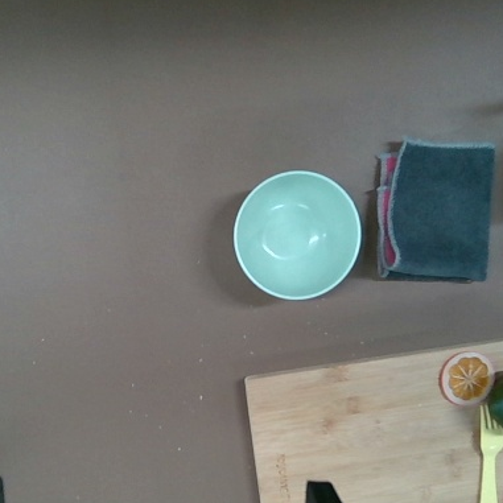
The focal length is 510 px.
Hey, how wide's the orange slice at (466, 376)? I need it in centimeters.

Best guess: 5.8 cm.

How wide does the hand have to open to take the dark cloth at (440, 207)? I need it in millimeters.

117 mm or so.

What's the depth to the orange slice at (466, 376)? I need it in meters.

I'd say 0.535 m.

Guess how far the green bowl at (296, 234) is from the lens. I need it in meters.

Somewhere near 0.517 m.

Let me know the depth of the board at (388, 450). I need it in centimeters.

It's about 54.8 cm away.

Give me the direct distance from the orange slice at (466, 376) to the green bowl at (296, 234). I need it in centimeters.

approx 23.6 cm

